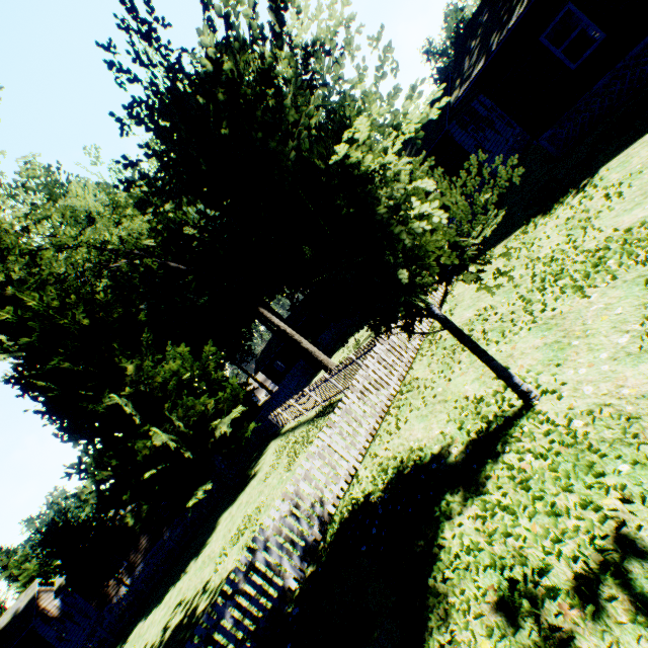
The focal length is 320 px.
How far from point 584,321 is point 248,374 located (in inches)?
1619

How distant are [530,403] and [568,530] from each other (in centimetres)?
187

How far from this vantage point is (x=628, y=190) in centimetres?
667

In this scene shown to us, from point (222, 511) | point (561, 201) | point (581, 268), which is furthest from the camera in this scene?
point (222, 511)

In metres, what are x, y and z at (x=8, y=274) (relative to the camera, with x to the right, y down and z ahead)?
(-17.57, -2.74, 18.05)

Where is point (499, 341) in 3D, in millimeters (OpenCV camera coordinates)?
(3611, 364, 6660)

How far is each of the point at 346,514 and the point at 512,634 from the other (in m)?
4.19

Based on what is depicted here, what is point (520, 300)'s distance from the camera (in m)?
7.04

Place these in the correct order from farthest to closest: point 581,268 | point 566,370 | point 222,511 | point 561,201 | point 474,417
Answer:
1. point 222,511
2. point 561,201
3. point 581,268
4. point 474,417
5. point 566,370

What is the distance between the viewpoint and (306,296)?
15.5 ft

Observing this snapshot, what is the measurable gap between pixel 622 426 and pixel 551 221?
7407 mm

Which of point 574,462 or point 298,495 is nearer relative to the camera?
point 574,462

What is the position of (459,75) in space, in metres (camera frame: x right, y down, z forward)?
(5.47, -10.05, 13.10)

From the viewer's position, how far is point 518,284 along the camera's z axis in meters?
7.66

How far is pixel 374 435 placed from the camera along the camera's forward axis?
858cm

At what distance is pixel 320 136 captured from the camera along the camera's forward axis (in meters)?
2.83

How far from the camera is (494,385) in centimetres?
579

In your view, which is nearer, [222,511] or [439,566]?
[439,566]

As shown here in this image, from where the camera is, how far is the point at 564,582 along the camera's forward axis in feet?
9.30

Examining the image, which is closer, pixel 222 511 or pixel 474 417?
pixel 474 417

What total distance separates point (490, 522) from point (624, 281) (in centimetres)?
408

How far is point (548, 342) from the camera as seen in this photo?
538cm

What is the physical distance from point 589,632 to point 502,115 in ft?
91.4
